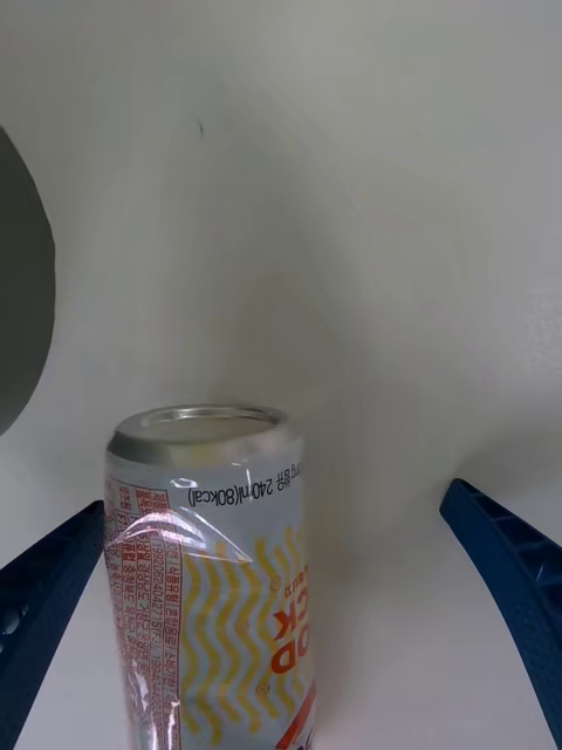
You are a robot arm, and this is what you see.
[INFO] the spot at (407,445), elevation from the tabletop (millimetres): 0
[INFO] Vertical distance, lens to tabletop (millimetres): 139
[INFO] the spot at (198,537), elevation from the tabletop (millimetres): 48
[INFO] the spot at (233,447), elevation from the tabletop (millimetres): 42
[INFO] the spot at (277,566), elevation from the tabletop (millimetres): 39
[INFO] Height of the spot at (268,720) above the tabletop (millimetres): 41
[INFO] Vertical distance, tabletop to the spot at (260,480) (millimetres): 42
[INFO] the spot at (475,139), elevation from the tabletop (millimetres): 0
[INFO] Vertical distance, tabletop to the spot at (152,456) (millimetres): 49
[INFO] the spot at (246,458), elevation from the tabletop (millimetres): 43
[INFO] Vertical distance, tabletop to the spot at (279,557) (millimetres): 38
